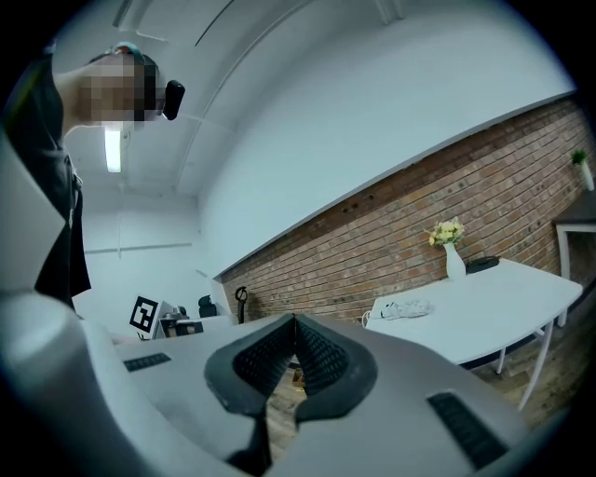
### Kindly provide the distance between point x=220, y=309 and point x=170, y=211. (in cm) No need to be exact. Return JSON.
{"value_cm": 200}

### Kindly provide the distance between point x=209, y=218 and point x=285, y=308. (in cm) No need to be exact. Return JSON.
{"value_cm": 181}

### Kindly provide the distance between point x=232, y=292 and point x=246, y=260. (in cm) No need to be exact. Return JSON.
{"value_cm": 72}

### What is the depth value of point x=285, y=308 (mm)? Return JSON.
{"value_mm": 1286}

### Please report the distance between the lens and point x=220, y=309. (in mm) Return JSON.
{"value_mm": 1996}

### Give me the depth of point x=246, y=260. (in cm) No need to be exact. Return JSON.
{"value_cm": 164}

